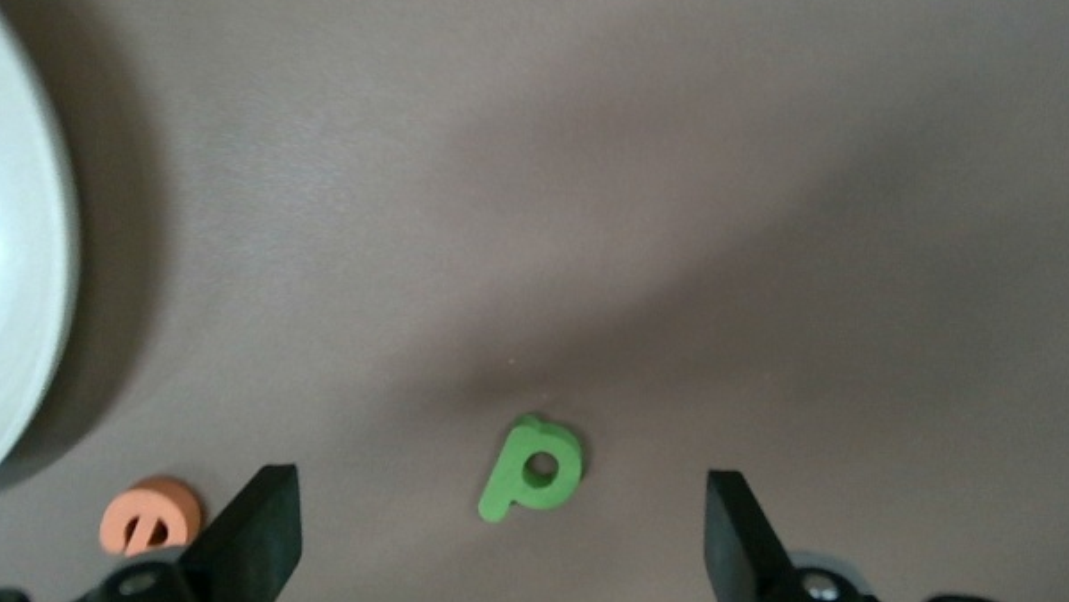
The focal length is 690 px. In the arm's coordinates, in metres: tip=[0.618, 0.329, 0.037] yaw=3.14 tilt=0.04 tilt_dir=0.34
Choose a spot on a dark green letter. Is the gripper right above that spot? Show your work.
Dark green letter: at (530, 463)
Going straight down, the gripper lands at: (519, 425)
Gap right in the image ≈ 0.003 m
Gap up in the image ≈ -0.015 m
Image right, in the arm's axes = (cos(yaw), sin(yaw)) = (cos(3.14), sin(3.14)) = (-1.000, 0.002)
Image up, in the arm's axes = (-sin(yaw), cos(yaw)) = (-0.002, -1.000)
Move = gap right * image right + gap up * image up = 0.003 * (-1.000, 0.002) + (-0.015) * (-0.002, -1.000) = (-0.003, 0.015) m
Goal = tip + move = (0.618, 0.329) + (-0.003, 0.015) = (0.615, 0.344) m
Length of the move = sqrt((-0.003)^2 + 0.015^2) = 0.015 m
Lined up (within 0.02 m)? 0.015 < 0.02, so yes
